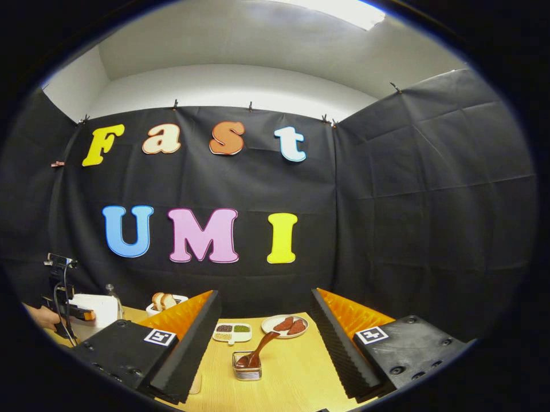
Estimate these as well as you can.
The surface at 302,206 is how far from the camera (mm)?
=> Maybe 1020 mm.
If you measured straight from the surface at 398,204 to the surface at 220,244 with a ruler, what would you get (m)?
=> It comes to 0.902 m.
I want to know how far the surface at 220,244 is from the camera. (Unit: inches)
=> Approximately 33.8 in.
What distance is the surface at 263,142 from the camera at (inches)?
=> I'd say 40.8 in.
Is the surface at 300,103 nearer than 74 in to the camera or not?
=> yep
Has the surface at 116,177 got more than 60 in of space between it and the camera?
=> nope
